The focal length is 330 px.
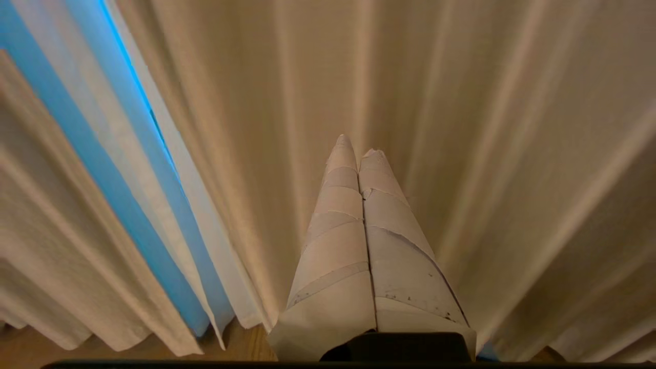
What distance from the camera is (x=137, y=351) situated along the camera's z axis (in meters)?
1.135

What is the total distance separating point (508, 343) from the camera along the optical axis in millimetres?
1098

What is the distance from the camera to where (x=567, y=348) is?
96.2cm

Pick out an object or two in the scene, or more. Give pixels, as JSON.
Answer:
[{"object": "thin white sheer panel", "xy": [200, 204]}, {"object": "drape", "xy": [435, 127]}]
